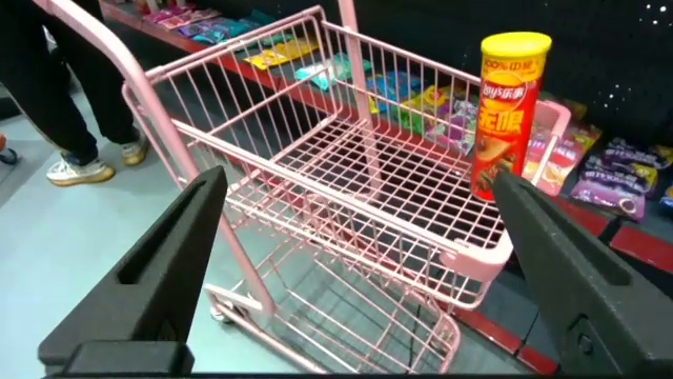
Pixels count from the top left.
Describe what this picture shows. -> A gripper's two dark jaws face a pink wire shopping cart holding a red canister with a yellow lid, with colorful snack bags on a shelf behind it and a person's legs at the left.
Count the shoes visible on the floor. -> There are two shoes visible.
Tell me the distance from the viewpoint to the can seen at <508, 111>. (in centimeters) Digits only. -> 39.5
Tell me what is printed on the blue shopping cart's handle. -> The cart is pink, with no visible print.
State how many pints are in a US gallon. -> There are eight pints in a US gallon.
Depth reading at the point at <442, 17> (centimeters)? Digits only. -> 87.9
